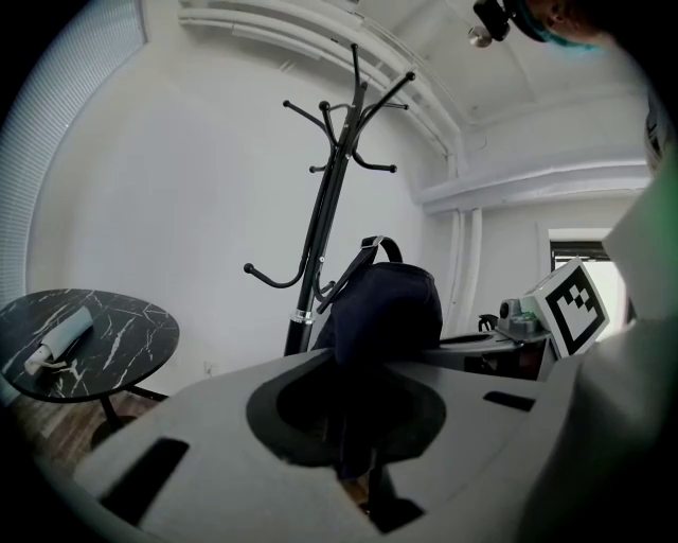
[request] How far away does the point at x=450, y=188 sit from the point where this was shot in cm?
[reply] Seen from the camera, the point at x=450, y=188 lies at a depth of 116.8 centimeters.
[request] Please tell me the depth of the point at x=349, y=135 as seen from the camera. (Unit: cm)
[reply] Relative to the camera, the point at x=349, y=135 sits at a depth of 31.9 centimeters.
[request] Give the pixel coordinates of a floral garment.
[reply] I can't answer that: there isn't a floral garment in the photo.
